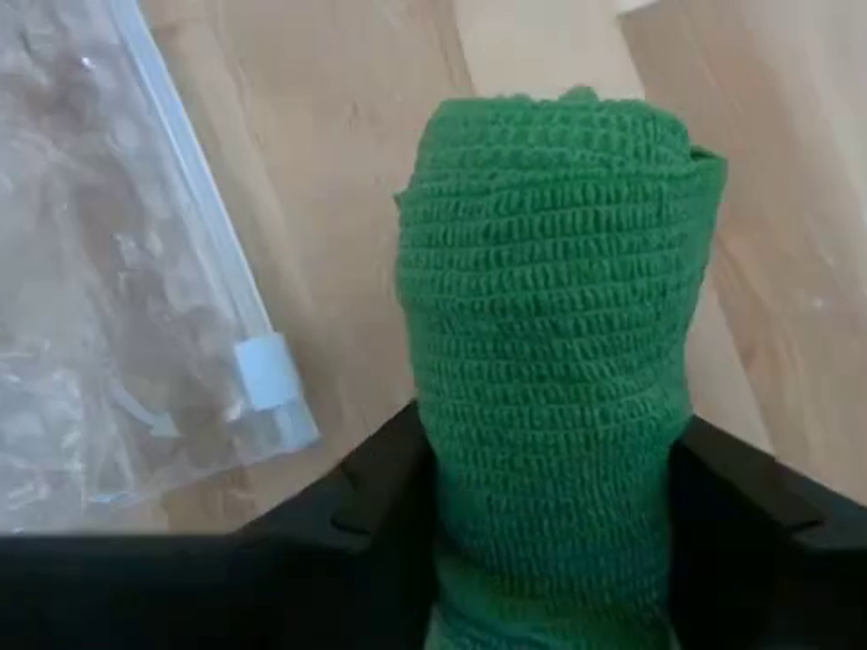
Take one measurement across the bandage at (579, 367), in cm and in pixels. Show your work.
True size ~ 3.9 cm
Edge pixels: (412, 367), (685, 367)
Apparent size = 685 - 412 = 273 px
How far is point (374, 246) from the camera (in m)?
0.128
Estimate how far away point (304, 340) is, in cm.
12.5
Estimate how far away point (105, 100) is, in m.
0.121
